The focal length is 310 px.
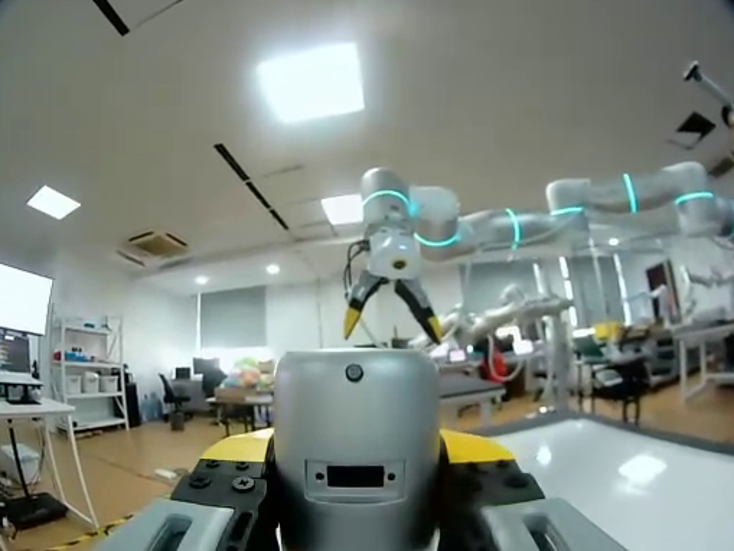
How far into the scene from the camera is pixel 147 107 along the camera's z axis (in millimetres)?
1482

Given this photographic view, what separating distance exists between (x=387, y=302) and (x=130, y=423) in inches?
187.07

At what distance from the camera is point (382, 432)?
0.07 meters

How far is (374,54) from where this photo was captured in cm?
153.6

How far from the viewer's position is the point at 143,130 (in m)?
1.67

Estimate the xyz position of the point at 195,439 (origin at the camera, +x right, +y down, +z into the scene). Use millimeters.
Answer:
(-2229, 2067, 3077)

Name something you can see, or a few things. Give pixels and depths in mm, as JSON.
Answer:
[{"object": "probe", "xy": [356, 479], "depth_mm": 68}]

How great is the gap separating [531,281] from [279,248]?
4233mm

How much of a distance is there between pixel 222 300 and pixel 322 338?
76.78 inches

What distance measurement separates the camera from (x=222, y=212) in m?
3.12

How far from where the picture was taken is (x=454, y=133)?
2.32 metres

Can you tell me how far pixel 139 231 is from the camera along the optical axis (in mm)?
3011

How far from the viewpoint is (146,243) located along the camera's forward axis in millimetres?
3331

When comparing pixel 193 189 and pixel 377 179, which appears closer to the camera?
pixel 377 179

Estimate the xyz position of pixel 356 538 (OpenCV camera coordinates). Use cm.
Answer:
(-0.3, 7.2, 6.1)

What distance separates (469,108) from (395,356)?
97.92 inches

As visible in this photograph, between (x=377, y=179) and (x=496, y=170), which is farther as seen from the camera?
(x=496, y=170)

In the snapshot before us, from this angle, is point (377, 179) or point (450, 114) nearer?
point (377, 179)
